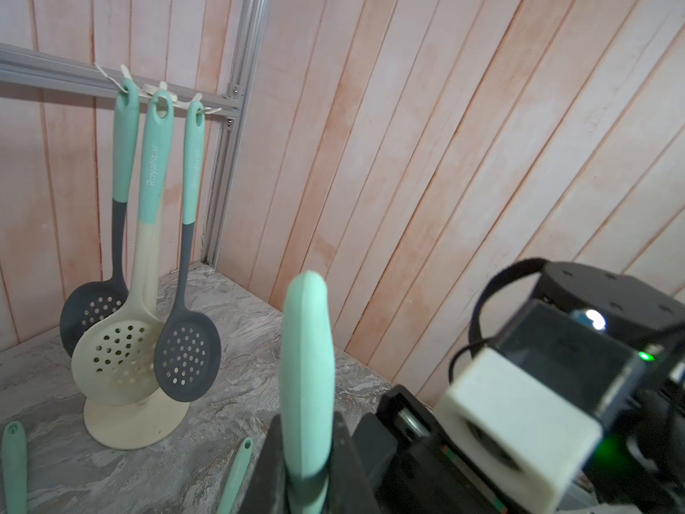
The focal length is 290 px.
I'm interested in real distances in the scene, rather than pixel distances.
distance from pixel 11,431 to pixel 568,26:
36 inches
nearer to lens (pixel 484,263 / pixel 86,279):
Pixel 86,279
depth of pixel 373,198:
25 inches
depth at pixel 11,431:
12 inches
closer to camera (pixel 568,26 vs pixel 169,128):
Pixel 169,128
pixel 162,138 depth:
9 inches
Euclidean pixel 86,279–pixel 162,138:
16 inches
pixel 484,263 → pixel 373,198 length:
10 inches
